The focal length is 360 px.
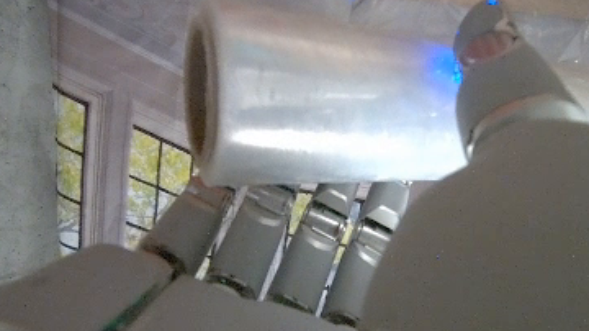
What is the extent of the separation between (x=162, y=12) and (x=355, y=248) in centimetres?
59.0

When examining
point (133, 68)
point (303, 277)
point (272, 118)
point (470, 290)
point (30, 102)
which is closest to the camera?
point (470, 290)

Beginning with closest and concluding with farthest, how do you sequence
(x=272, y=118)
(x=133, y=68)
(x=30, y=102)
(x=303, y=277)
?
1. (x=272, y=118)
2. (x=303, y=277)
3. (x=133, y=68)
4. (x=30, y=102)

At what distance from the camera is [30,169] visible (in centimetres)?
71.9

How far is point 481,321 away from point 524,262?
10 mm

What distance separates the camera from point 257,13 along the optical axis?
101 mm

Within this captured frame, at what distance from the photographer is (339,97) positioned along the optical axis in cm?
10.1

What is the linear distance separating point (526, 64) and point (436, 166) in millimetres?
38

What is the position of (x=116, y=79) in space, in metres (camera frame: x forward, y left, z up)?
(0.614, 0.282, 0.122)

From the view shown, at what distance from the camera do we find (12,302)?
60 mm

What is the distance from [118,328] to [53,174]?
689mm

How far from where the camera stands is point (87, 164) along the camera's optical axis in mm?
617

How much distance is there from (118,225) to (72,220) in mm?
83

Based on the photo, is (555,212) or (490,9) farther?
(490,9)

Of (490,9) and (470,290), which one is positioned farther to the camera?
(490,9)

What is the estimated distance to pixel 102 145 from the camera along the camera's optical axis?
613 millimetres

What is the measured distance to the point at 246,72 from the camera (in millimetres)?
92

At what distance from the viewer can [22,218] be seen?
27.75 inches

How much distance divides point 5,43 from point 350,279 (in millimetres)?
779

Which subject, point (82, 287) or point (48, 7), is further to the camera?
point (48, 7)

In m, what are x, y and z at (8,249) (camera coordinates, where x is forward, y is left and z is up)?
(0.677, 0.528, -0.148)

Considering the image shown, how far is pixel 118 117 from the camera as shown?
0.610 meters

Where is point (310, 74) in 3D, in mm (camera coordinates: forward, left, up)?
(98, -4, 21)
